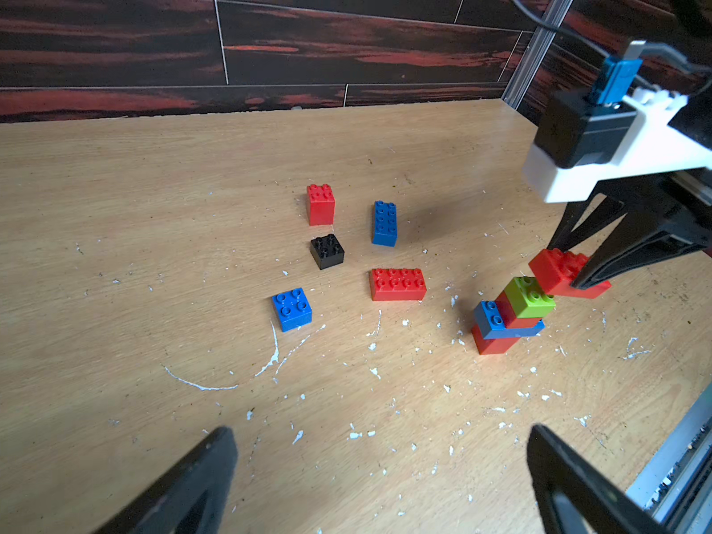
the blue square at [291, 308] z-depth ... 12.1 inches
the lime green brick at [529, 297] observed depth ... 10.3 inches
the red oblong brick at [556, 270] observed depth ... 9.0 inches
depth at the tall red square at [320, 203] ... 15.2 inches
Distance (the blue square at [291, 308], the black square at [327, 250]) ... 3.3 inches
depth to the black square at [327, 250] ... 14.1 inches
